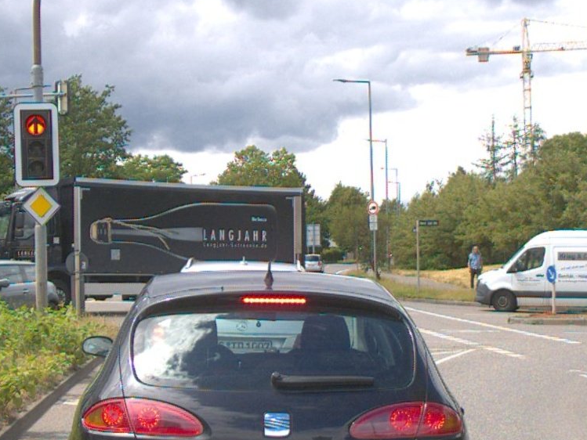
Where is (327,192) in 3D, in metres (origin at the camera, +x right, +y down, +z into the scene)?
(0.98, -0.77, 37.23)

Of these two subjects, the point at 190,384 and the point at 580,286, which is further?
the point at 580,286

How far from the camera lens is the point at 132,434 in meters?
4.80

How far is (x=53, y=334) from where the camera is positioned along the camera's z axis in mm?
15483

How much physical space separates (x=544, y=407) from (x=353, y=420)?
9.19m

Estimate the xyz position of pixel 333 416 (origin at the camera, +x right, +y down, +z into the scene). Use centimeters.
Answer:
(15, 71, 481)

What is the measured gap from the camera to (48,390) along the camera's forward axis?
1316cm

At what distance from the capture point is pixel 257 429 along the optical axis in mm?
4812

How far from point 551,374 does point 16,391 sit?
9116 millimetres

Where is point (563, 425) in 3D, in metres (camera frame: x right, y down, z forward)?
(2.57, 1.87, 12.15)

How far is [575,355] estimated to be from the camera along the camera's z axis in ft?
68.2

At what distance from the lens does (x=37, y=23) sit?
18.5 m

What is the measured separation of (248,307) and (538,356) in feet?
52.3

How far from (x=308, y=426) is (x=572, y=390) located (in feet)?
37.3

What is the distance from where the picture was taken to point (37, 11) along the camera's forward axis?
60.5ft

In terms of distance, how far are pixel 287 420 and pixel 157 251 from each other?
97.6 ft

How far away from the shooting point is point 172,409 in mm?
4861

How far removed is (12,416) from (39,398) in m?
1.48

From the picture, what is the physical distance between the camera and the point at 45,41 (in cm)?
1854
